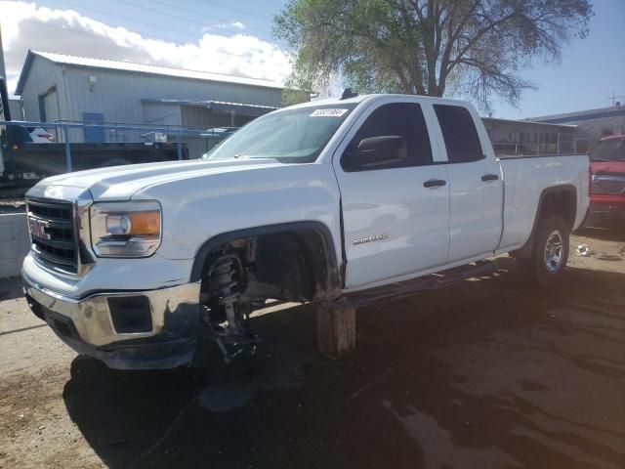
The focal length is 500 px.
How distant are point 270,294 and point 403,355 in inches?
49.2

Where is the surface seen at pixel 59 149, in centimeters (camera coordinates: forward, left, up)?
(1278, 643, 214)

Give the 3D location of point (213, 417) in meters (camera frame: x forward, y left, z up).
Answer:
(3.29, 0.65, -1.19)

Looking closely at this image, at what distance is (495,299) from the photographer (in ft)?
19.1

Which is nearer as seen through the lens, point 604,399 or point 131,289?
point 131,289

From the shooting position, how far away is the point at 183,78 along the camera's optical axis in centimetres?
2872

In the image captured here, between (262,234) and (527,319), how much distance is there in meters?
3.22

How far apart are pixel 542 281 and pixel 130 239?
4979 mm

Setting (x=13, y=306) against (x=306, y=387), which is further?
(x=13, y=306)

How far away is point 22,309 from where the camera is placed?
5609 millimetres

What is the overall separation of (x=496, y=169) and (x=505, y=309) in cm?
153

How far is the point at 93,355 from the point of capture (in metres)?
2.99

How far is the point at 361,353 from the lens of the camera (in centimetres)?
426

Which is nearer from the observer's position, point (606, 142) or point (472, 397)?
point (472, 397)

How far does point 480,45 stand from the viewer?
21.4 m

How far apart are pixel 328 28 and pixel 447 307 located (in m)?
17.7

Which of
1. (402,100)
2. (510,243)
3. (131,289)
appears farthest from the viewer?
(510,243)

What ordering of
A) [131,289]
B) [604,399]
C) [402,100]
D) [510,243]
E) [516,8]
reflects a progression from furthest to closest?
[516,8]
[510,243]
[402,100]
[604,399]
[131,289]

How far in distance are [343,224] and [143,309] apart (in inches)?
59.5

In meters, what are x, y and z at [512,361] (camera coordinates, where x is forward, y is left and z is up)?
(4.08, -1.62, -1.02)

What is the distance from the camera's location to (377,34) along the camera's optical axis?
66.8 ft

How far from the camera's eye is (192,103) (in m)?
25.1

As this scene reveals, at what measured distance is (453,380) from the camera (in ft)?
12.3
